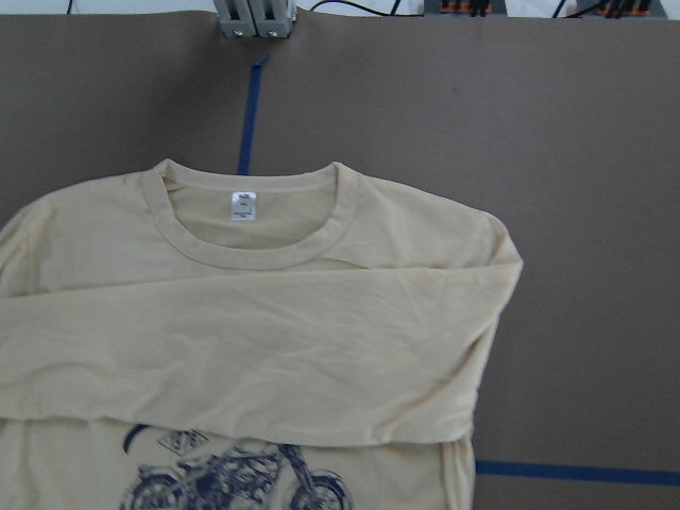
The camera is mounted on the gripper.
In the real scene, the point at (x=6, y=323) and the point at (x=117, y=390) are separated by 4.6 inches, point to point.
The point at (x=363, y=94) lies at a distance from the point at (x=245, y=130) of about 4.5 inches.
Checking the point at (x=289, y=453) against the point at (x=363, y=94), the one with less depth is the point at (x=289, y=453).
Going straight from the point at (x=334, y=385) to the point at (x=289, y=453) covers 2.4 inches.
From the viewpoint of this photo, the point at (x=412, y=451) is 14.8 inches away.
